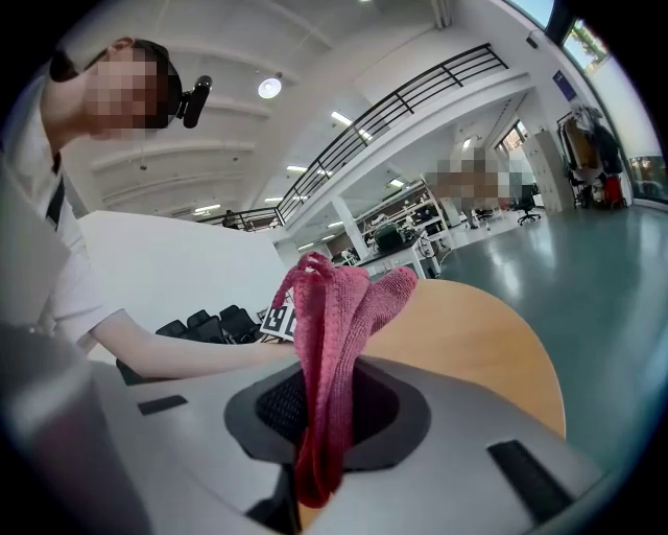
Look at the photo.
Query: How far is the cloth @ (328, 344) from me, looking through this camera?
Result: 8cm
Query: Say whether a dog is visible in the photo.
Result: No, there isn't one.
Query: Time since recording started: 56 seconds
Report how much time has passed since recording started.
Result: 56 seconds have passed since recording started.
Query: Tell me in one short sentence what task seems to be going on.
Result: A gripper seems to be picking up or moving a knitted item at a table.
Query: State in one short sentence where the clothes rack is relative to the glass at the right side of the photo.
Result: The clothes rack is next to the glass.
